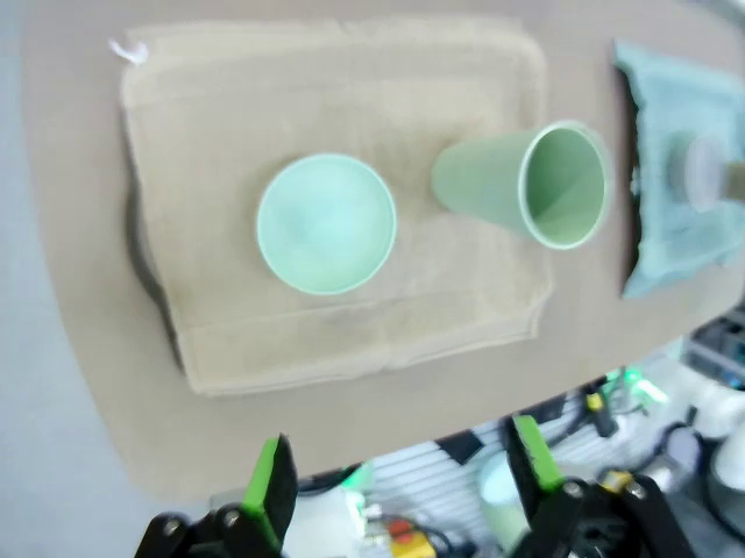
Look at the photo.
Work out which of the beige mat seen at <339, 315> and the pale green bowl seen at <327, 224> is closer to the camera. the pale green bowl
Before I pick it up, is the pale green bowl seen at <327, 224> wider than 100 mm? yes
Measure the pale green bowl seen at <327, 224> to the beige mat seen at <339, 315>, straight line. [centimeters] 10.1 cm
